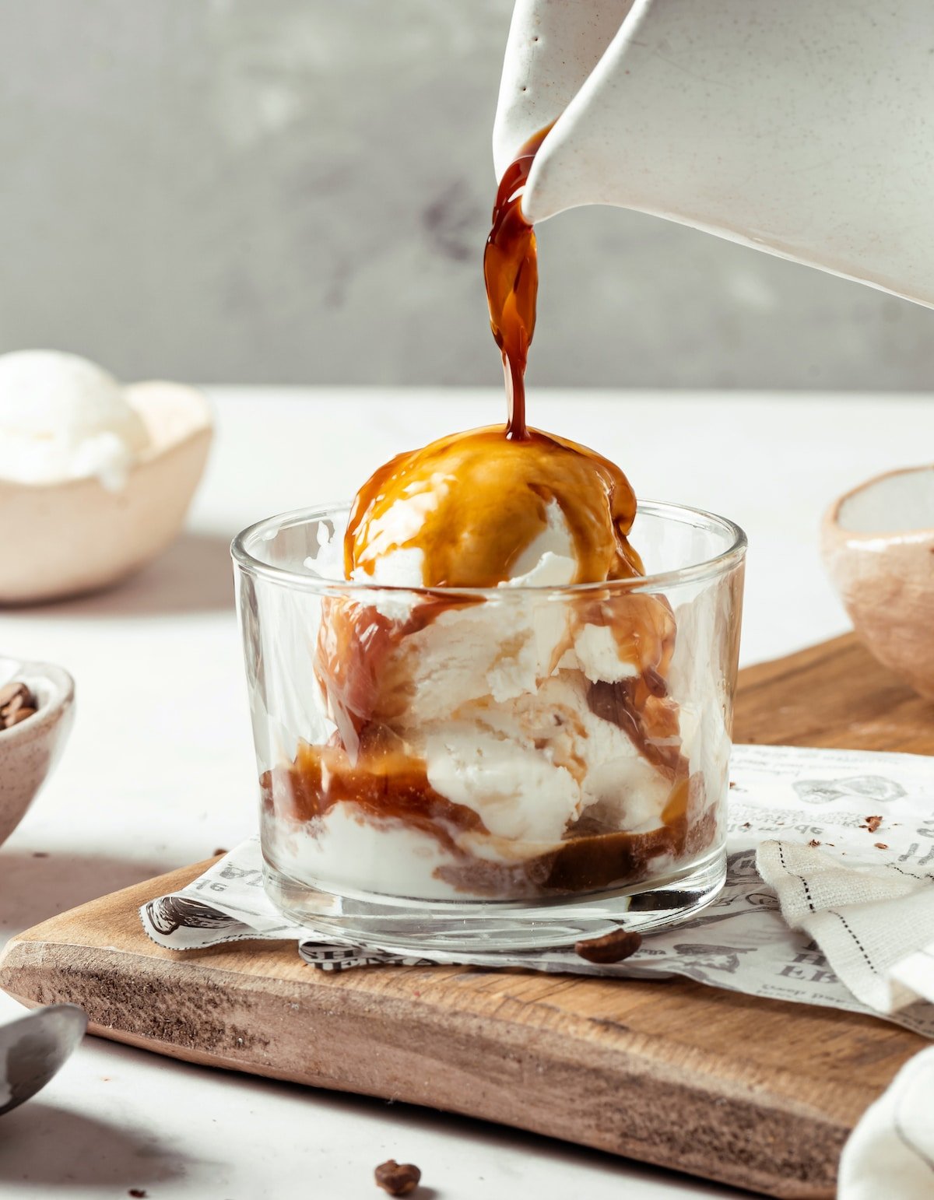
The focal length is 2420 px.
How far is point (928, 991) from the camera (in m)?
0.389
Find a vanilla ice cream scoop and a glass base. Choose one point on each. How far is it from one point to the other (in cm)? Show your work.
Vanilla ice cream scoop: pixel (491, 514), depth ≈ 43.0 cm
Glass base: pixel (497, 914), depth ≈ 41.9 cm
Gap in the image plane ≈ 7.0 cm
Depth gap = 43.0 − 41.9 = 1.1 cm
Straight-line distance = √(gap in the image plane² + depth gap²) = √(7.0² + 1.1²) = 7.1 cm
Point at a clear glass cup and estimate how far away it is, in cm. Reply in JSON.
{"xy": [491, 739], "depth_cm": 41.7}
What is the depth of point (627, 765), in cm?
42.4
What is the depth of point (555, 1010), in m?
0.398
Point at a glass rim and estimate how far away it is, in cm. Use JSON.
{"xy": [490, 594], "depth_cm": 40.9}
